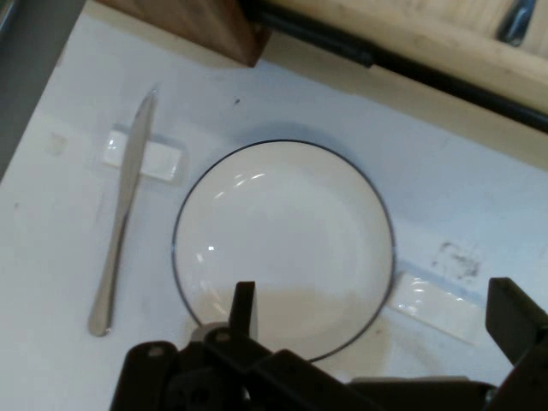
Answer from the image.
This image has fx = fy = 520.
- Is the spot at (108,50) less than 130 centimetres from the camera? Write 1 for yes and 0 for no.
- 1
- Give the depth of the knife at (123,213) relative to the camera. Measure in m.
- approximately 0.475 metres
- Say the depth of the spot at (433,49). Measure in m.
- approximately 0.353 metres
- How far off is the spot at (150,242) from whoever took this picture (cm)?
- approximately 46.7 centimetres
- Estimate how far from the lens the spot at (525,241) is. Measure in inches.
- approximately 16.4 inches
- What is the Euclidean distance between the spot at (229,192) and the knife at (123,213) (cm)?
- approximately 10.4 centimetres
